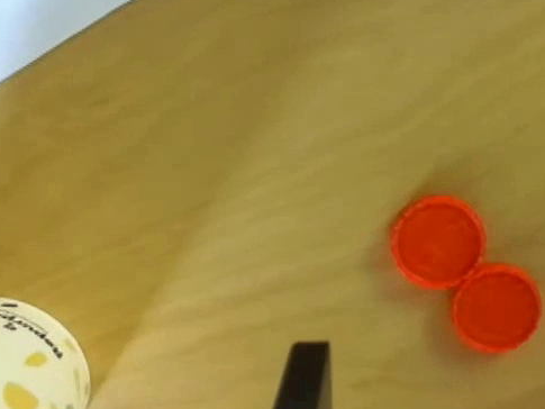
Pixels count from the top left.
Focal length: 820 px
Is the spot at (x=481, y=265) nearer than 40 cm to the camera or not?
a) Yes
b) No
a)
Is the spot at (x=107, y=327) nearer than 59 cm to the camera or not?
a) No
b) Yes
b)
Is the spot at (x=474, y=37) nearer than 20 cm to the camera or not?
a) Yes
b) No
b)
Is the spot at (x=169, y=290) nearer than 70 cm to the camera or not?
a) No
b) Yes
b)
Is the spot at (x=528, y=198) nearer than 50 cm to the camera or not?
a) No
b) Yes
b)
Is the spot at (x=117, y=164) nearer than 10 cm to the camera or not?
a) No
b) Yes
a)
